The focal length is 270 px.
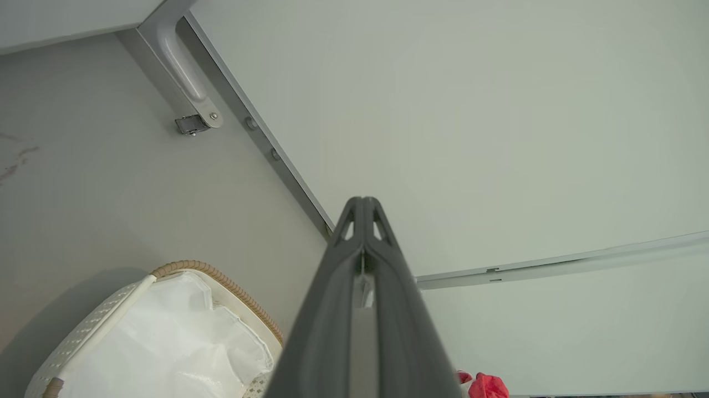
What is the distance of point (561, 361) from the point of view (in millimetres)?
1110

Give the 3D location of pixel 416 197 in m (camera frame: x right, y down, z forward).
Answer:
(0.168, -0.004, 0.718)

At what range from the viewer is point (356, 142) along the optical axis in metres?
0.65

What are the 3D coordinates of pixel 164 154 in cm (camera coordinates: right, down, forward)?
(-36.3, -8.6, 50.3)

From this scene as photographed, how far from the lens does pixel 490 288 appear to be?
0.89 metres

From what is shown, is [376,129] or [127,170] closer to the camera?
[127,170]

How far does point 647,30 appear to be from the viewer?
1.321 feet

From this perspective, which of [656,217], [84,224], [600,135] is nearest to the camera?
[84,224]

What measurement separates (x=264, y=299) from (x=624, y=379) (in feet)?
5.02

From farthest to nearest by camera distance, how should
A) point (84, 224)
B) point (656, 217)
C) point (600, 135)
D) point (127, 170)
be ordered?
point (656, 217), point (600, 135), point (127, 170), point (84, 224)

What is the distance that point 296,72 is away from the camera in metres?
0.57

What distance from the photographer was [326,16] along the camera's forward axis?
488 millimetres

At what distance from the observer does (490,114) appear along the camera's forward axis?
546 mm

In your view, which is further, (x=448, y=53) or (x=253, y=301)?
(x=448, y=53)

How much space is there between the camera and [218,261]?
1.819 feet

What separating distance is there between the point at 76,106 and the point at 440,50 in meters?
0.62

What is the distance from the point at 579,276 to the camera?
789 mm

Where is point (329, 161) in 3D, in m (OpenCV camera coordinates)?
(-0.064, -0.097, 0.694)

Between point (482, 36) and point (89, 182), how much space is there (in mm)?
691

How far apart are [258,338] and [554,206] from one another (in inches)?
28.68

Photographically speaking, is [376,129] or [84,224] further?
[376,129]

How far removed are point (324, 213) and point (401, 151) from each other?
1.013 ft

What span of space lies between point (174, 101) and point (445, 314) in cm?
108.4
